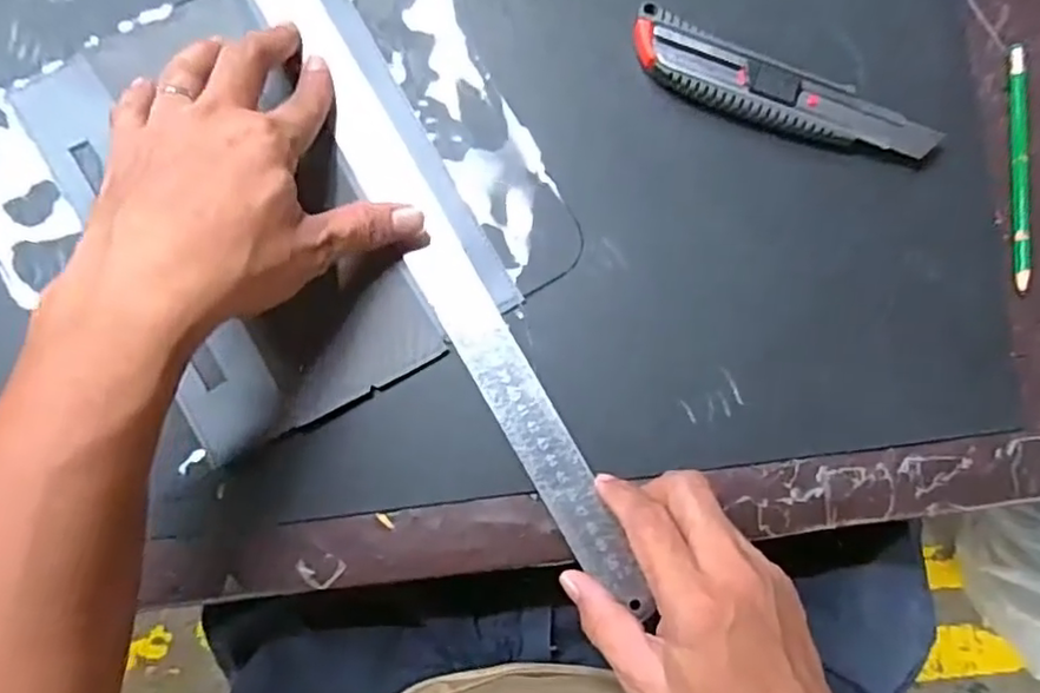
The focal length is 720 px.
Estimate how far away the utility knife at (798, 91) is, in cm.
38.4
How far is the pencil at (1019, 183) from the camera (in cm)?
39.7
